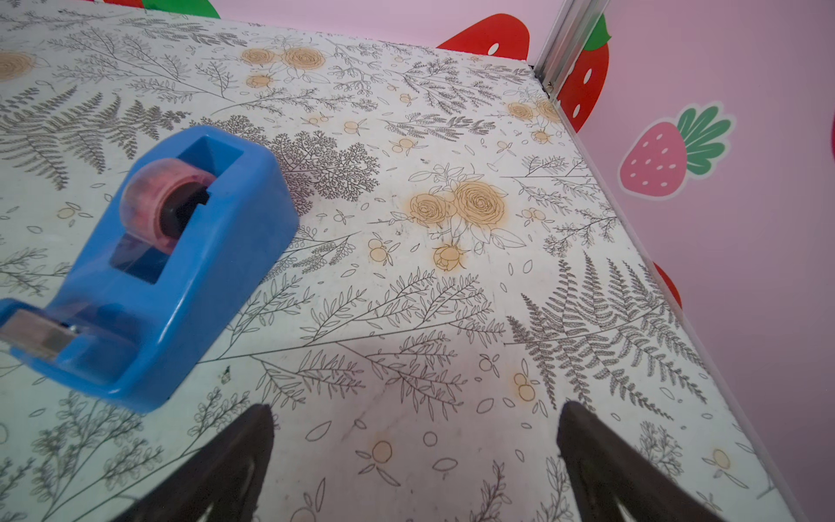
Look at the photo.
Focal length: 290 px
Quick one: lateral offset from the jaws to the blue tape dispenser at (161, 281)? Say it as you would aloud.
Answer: left by ten centimetres
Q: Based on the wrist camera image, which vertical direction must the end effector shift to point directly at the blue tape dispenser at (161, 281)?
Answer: up
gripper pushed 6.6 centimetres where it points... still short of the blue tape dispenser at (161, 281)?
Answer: no
